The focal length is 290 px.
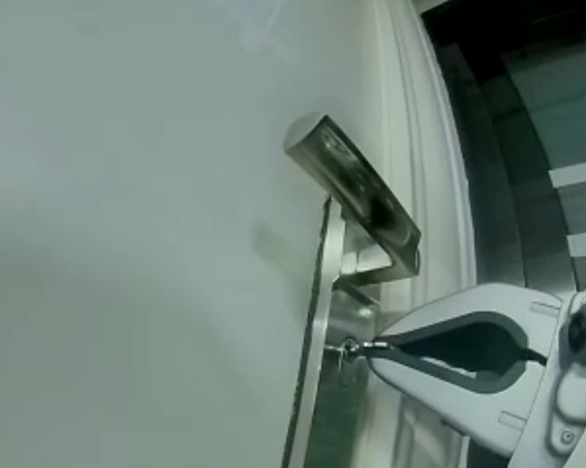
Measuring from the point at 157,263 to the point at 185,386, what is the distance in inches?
2.46

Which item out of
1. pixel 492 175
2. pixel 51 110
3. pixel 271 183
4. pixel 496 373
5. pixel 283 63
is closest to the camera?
pixel 51 110

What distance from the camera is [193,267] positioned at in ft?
0.48

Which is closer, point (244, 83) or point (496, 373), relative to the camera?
point (496, 373)

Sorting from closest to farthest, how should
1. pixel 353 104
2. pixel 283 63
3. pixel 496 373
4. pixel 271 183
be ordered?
pixel 496 373 < pixel 271 183 < pixel 283 63 < pixel 353 104

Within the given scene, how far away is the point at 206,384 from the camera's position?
13.0 cm

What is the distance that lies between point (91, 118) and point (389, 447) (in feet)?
0.97

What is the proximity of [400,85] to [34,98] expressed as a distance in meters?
0.46

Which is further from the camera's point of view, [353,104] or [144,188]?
[353,104]

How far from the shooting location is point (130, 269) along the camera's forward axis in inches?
4.90

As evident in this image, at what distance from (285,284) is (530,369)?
0.494 ft

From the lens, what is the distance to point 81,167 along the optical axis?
12.4cm

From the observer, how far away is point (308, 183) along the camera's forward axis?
9.55 inches

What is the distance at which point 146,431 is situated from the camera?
0.10 metres

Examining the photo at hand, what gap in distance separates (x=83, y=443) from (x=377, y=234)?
18.7 cm

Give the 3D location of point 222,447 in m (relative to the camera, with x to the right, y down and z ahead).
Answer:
(-0.036, 0.109, 0.122)

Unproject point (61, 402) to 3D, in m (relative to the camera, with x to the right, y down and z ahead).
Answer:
(-0.093, 0.060, 0.083)

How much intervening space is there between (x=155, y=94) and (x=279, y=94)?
0.11m

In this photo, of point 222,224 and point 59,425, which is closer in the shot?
point 59,425

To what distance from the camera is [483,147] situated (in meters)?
0.67

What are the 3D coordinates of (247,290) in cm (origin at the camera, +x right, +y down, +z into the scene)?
(-2.6, 3.2, 16.8)

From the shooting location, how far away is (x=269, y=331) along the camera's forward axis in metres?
0.17

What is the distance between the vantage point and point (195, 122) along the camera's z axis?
0.18 metres
